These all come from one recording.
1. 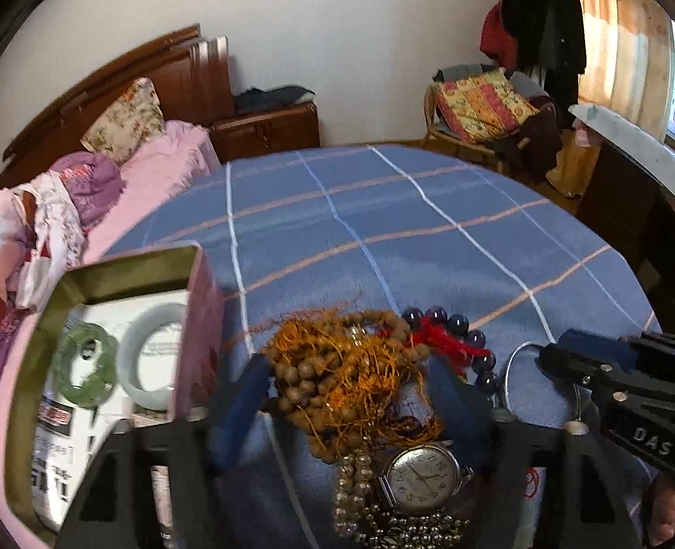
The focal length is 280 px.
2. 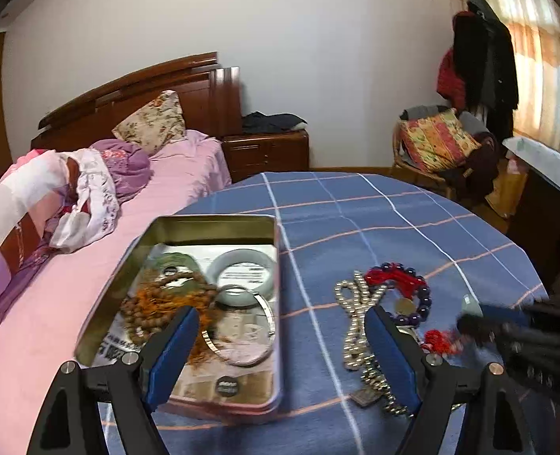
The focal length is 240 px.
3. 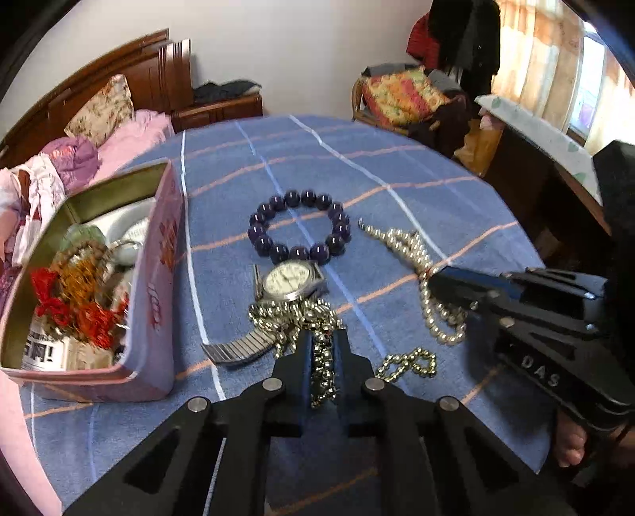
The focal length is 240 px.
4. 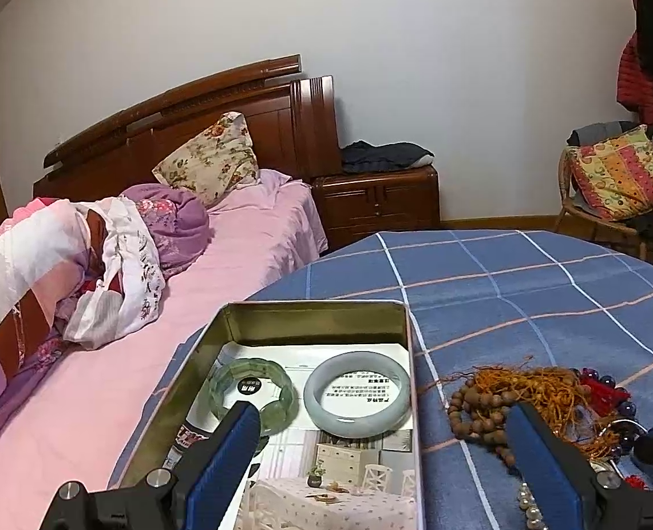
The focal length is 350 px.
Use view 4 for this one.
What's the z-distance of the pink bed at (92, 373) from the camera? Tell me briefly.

Roughly 55 centimetres from the viewpoint.

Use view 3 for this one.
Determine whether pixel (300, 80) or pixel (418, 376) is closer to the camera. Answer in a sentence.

Pixel (418, 376) is closest.

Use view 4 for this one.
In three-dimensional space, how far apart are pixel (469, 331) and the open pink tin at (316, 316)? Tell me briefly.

Roughly 12 centimetres in a straight line.

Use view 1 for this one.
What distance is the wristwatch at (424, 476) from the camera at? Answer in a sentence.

The wristwatch at (424, 476) sits about 9 centimetres away.

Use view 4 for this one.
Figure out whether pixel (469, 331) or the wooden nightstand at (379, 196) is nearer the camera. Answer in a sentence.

Pixel (469, 331) is closer.

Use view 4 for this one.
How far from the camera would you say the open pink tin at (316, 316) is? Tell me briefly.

About 27 centimetres from the camera.

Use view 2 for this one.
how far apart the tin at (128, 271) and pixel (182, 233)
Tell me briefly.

About 9 centimetres, straight-line.

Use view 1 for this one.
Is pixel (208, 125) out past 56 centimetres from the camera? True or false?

True.

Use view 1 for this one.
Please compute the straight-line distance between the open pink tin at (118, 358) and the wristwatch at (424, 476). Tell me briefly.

About 19 centimetres apart.

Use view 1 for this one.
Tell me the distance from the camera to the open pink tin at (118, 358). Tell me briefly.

Somewhere near 13 centimetres.

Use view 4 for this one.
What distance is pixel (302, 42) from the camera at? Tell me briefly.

Roughly 153 centimetres.

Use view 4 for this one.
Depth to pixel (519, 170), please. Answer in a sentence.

The camera is 172 centimetres from pixel (519, 170).

